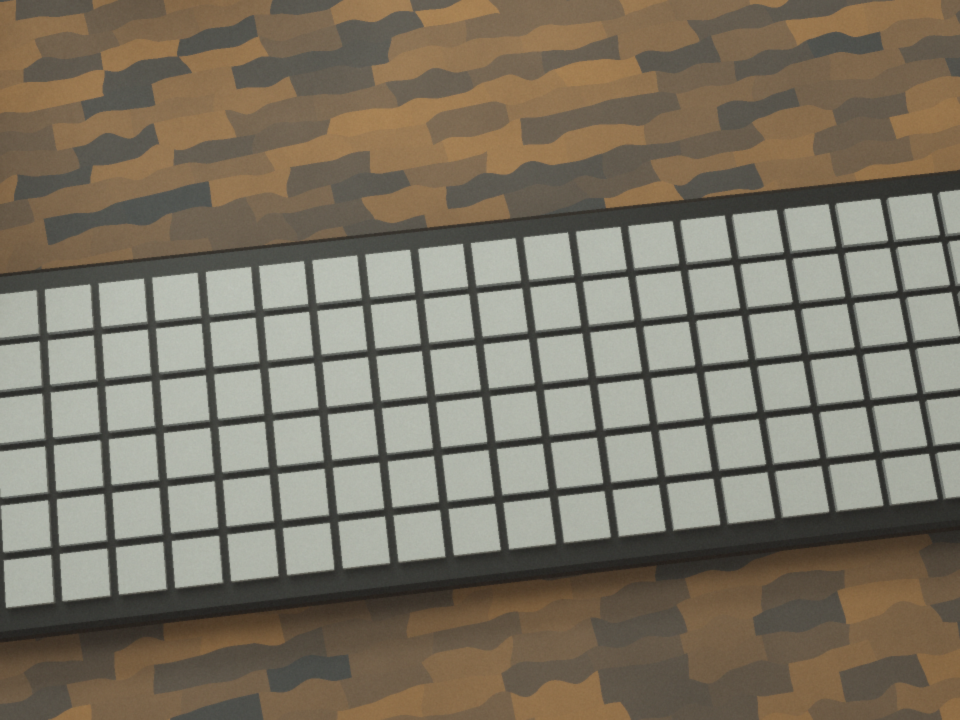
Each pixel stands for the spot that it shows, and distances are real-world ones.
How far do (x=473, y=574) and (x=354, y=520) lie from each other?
45 mm

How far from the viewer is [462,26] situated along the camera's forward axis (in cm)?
67.0

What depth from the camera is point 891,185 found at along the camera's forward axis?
64.0 cm

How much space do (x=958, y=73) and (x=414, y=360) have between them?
238 millimetres

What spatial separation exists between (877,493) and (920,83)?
16.5cm

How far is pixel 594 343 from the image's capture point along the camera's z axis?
0.620m

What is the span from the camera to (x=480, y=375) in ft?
2.032

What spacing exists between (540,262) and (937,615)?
0.186 m

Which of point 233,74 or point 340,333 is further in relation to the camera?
point 233,74

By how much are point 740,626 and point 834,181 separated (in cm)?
17.1

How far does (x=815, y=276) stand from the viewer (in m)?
0.628

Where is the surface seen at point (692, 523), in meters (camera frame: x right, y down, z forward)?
(0.073, 0.056, 0.603)

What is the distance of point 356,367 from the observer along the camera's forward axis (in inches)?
24.26

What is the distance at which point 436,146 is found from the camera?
0.657 m

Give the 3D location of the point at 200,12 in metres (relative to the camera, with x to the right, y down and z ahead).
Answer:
(-0.107, -0.133, 0.670)

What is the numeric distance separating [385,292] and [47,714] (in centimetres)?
18.6

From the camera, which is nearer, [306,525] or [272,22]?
[306,525]

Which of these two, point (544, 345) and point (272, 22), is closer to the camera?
point (544, 345)

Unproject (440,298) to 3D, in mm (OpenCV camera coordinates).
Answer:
(-14, -22, 623)

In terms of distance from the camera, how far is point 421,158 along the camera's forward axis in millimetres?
656

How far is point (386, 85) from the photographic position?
66.3 cm
